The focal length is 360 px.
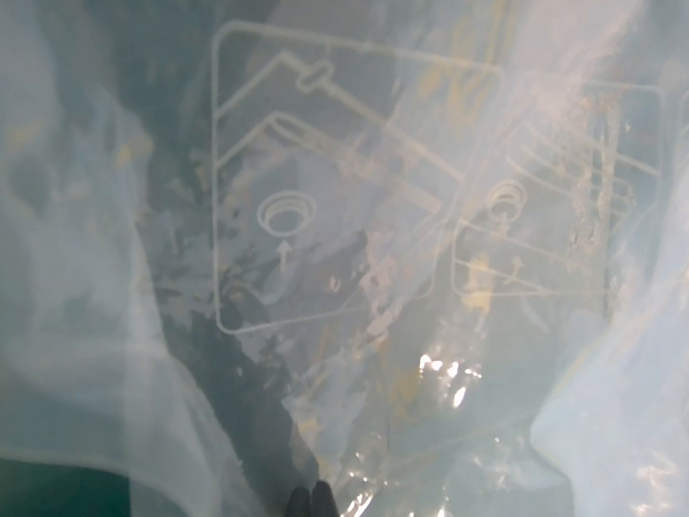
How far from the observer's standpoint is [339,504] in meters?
0.105

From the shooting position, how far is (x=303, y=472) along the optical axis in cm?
9.8

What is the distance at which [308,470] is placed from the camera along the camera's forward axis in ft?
0.326

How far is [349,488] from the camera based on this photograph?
10.8 centimetres
